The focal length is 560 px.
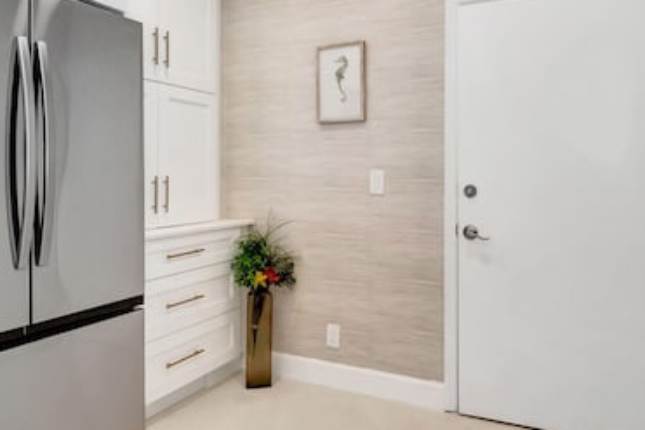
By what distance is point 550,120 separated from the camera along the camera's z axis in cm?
244

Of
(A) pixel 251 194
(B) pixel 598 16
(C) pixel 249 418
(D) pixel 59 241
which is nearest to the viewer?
(D) pixel 59 241

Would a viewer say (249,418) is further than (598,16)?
Yes

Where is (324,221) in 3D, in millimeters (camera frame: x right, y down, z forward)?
(15, 34, 3061)

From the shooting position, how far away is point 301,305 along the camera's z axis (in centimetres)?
316

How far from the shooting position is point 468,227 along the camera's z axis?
2.65 metres

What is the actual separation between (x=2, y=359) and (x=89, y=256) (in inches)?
15.6

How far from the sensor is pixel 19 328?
69.3 inches

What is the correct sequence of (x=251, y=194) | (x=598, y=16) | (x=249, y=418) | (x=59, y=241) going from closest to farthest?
(x=59, y=241) → (x=598, y=16) → (x=249, y=418) → (x=251, y=194)

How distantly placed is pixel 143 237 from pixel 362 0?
5.37 feet

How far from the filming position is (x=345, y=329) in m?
3.03

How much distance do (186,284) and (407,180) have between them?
1212 mm

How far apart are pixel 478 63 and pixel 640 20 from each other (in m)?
0.69

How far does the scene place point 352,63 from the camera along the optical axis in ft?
9.47

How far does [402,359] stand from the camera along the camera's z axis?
9.45ft

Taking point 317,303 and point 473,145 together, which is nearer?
point 473,145

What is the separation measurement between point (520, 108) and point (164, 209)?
181cm

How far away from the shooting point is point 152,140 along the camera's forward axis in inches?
110

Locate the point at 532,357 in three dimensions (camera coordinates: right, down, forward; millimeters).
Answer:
(966, 649, 2551)

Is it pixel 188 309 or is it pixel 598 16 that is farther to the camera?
pixel 188 309

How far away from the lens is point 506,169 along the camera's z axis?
254cm

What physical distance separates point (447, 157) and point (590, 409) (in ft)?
4.22

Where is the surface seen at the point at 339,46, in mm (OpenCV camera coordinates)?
(96, -897, 2918)
